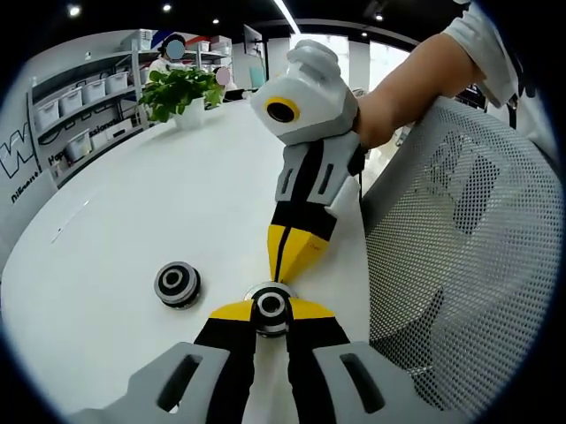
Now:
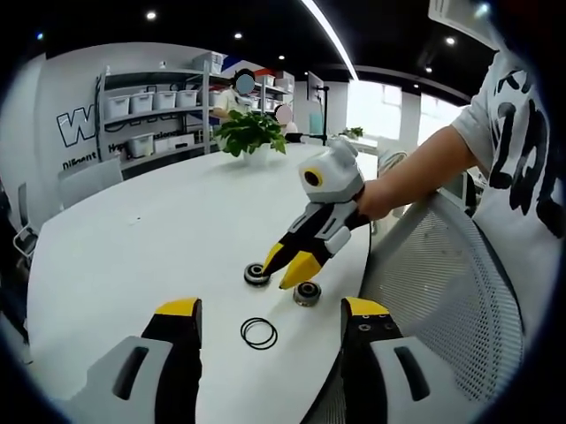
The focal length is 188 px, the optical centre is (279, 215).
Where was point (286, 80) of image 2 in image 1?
[223, 44]
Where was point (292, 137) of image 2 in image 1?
[233, 95]
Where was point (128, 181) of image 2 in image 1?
[62, 189]
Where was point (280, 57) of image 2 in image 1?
[214, 21]
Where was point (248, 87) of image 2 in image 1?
[179, 52]
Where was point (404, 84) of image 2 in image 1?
[351, 33]
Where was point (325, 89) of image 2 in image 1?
[264, 41]
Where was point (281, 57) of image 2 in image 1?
[215, 21]
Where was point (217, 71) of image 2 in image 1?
[146, 48]
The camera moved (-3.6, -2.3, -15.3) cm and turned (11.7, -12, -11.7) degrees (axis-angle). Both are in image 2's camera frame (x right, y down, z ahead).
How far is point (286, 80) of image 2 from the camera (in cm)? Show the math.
In image 1: (223, 44)
Lens distortion: too large to triangulate
Depth: about 347.8 cm
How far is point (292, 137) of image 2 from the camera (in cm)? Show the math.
In image 1: (233, 95)
Lens distortion: too large to triangulate
Depth: about 189.8 cm
